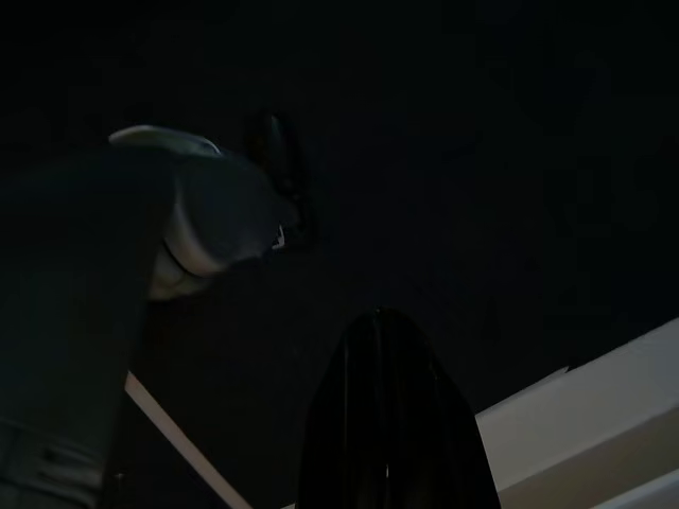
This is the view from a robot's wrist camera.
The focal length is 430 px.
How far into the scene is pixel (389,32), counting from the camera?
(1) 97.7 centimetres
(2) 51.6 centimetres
(2) 51.6 centimetres
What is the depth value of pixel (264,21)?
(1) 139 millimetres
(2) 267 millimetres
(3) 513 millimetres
(3) 513 millimetres
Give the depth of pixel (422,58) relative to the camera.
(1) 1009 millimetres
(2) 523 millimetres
(2) 523 millimetres
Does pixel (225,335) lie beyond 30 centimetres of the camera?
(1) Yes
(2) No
(1) Yes
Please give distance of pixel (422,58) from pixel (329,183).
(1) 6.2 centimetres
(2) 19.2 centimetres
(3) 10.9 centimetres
(2) 19.2 centimetres
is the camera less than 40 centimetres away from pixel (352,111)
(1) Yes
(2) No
(2) No
